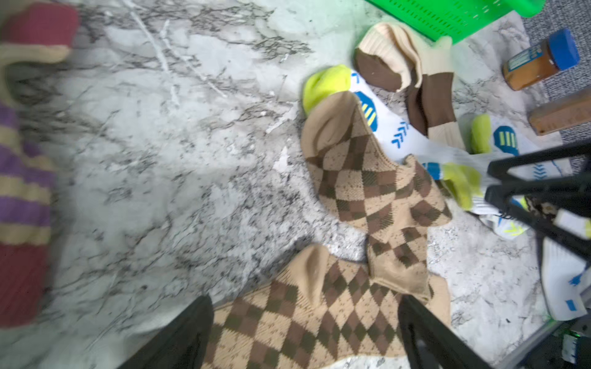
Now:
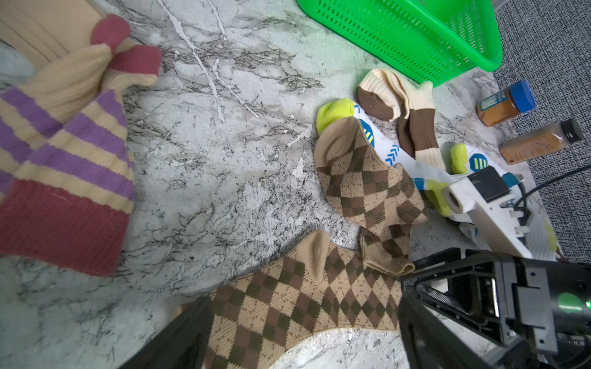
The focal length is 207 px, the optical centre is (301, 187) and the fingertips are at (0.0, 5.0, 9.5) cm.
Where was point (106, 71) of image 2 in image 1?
out of view
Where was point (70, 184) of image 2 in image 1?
out of view
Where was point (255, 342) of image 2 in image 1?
out of view
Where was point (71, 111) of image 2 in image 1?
out of view
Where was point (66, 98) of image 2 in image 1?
out of view
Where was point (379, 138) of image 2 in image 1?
[383, 114]
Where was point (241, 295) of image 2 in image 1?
[217, 329]
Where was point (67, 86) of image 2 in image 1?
out of view
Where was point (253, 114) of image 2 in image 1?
[219, 93]
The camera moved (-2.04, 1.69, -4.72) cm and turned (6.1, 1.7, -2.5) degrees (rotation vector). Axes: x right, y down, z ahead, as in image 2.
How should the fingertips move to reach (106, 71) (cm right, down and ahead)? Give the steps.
Match in image 1: out of view, so can't triangulate
Depth ≈ 16.4 cm
Right of the camera ≈ -15.6 cm
Down from the camera ≈ -8.7 cm
Offset = (right, down, depth) - fingertips = (-15.6, -8.7, 16.4) - (0.0, 5.0, 9.5) = (-15.6, -13.7, 6.9) cm
Between the fingers? no
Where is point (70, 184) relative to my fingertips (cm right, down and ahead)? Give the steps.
Match in image 1: out of view, so can't triangulate
Depth ≈ 12.6 cm
Right of the camera = (x - centre x) * depth / focal length = (70 - 301) * 12.6 / 207 = -14.1 cm
Down from the camera = (y - centre y) * depth / focal length = (184 - 187) * 12.6 / 207 = -0.2 cm
Offset = (right, down, depth) - fingertips = (-14.1, -0.2, 12.6) - (0.0, 5.0, 9.5) = (-14.1, -5.2, 3.1) cm
Between the fingers? no
